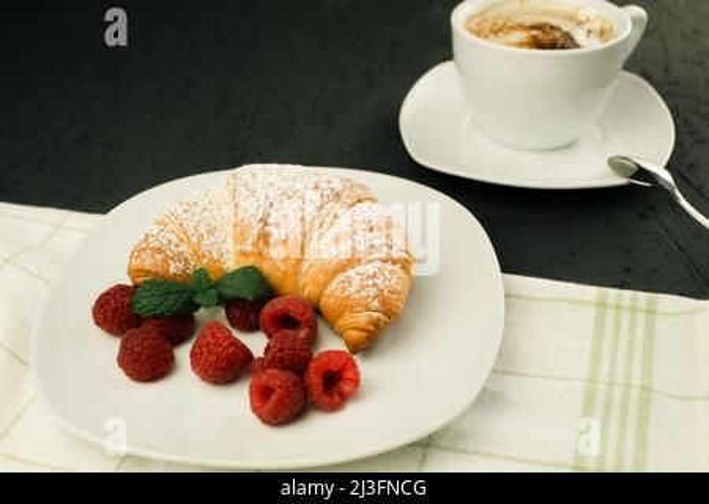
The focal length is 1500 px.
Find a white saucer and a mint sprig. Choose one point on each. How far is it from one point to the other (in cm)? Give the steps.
White saucer: pixel (506, 166), depth ≈ 78.7 cm
Mint sprig: pixel (199, 292), depth ≈ 66.6 cm
Gap across the image ≈ 16.2 cm
Depth gap = 78.7 - 66.6 = 12.1 cm
Straight-line distance = √(gap across the image² + depth gap²) = √(16.2² + 12.1²) = 20.2 cm
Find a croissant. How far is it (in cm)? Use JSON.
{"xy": [289, 244], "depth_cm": 67.5}
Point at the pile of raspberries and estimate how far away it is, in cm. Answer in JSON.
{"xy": [233, 356], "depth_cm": 63.0}
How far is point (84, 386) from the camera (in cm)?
63.5
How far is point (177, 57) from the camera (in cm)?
93.7
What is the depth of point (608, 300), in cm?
67.9
